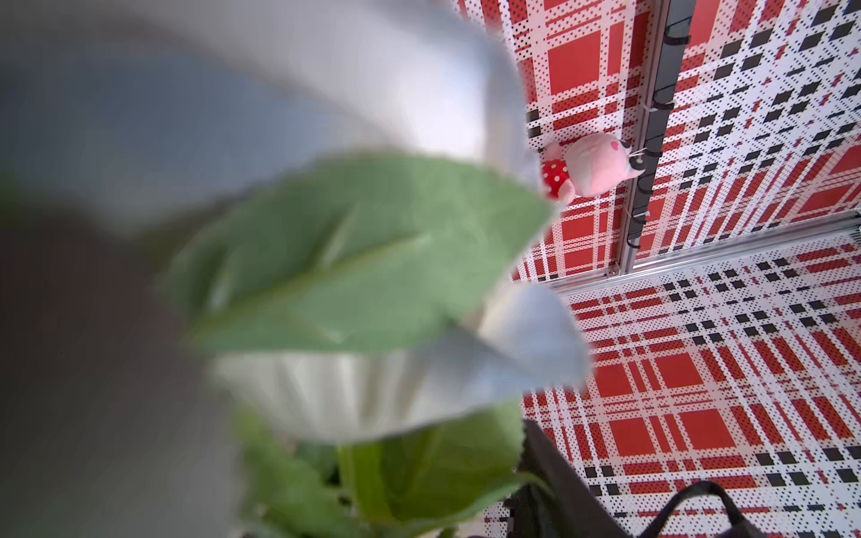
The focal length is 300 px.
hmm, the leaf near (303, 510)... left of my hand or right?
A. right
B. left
B
